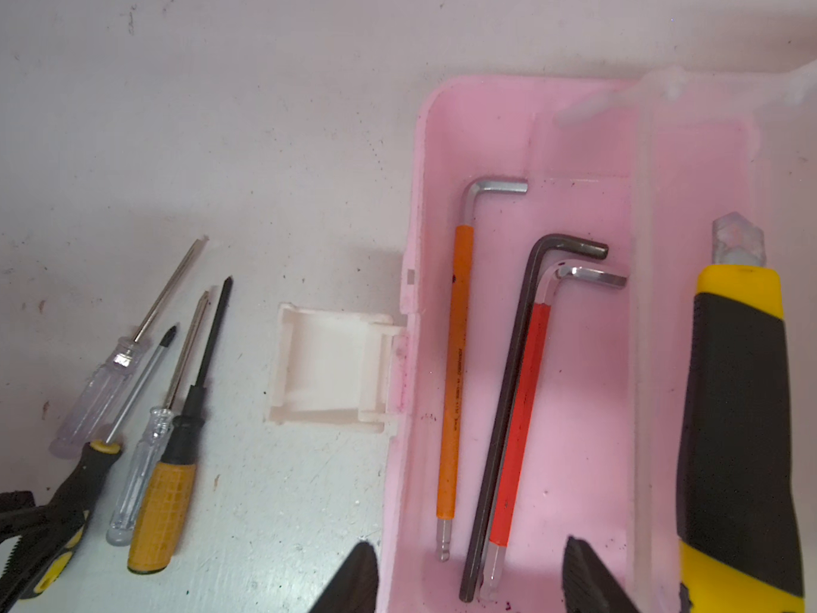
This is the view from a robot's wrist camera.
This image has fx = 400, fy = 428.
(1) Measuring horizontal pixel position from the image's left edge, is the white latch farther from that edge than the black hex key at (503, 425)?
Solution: no
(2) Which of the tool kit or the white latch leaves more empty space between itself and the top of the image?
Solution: the white latch
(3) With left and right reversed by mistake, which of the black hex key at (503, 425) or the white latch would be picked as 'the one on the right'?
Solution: the white latch
